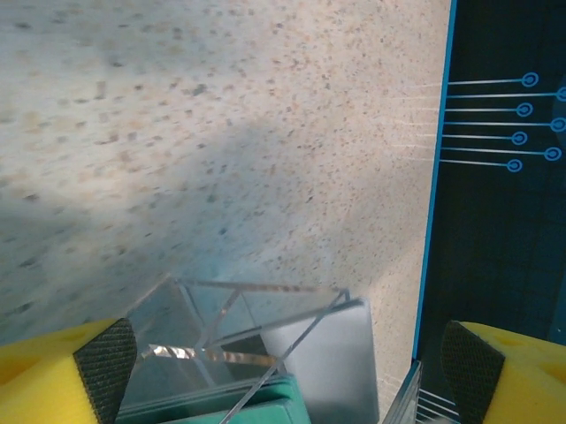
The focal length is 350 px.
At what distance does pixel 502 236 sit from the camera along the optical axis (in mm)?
499

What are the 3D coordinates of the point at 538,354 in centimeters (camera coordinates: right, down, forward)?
(5.2, 2.9, 6.9)

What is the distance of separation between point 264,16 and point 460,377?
0.517 feet

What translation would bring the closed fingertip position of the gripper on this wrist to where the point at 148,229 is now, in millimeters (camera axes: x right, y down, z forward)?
(-50, -28, 32)

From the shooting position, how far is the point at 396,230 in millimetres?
373

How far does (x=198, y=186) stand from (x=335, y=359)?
0.09 metres

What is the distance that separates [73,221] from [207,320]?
0.08 m

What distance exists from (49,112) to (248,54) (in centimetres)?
8.6

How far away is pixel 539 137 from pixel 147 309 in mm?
518

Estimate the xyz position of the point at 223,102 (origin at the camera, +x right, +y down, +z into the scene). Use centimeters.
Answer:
(-2.5, -4.6, 14.4)

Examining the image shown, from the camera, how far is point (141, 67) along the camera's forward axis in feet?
0.37

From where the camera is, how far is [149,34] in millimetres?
113

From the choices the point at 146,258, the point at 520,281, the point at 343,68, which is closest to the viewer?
the point at 146,258

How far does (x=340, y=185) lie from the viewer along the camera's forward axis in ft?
0.81

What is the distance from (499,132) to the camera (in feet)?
1.54

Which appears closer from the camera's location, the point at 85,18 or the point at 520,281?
the point at 85,18

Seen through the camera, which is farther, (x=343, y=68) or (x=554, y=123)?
(x=554, y=123)

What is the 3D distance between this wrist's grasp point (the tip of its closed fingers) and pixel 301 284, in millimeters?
131

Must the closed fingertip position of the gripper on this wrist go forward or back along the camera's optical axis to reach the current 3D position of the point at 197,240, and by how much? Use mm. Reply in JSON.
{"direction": "forward", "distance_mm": 52}

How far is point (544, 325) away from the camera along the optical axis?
1.628 ft

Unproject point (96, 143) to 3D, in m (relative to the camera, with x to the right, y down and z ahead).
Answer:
(-0.057, -0.021, 0.105)

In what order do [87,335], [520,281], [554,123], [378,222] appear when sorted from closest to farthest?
[87,335] → [378,222] → [554,123] → [520,281]

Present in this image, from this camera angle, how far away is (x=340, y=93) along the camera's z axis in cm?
22.4

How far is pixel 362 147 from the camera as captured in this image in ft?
0.87

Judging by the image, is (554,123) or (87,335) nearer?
(87,335)

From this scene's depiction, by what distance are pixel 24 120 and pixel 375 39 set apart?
0.24m

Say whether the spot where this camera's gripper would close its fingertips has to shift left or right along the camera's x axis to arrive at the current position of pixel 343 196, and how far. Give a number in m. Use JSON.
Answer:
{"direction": "right", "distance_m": 0.043}
